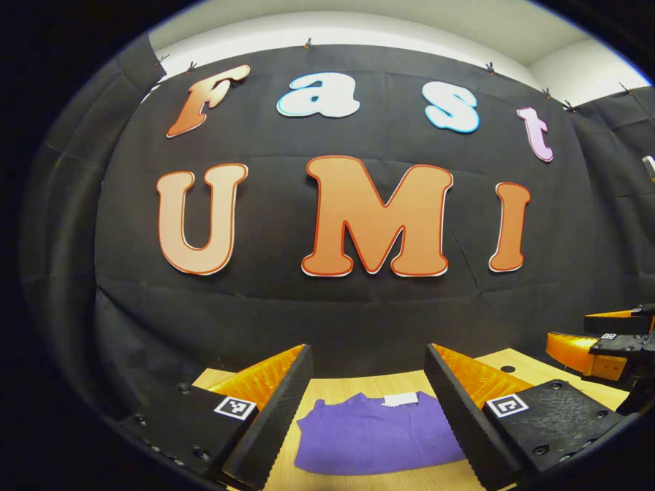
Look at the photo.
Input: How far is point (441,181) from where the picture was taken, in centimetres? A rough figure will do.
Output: 54cm
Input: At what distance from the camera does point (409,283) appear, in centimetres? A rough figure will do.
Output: 58cm
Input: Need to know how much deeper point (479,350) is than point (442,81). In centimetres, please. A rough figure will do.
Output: 11cm
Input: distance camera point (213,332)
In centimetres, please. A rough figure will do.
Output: 60cm
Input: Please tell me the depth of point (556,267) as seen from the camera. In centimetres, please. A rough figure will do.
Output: 58cm
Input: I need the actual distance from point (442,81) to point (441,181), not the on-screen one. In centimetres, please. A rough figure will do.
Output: 45cm
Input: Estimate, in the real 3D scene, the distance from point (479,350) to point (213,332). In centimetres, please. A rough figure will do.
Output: 91cm
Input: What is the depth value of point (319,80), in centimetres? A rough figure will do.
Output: 56cm
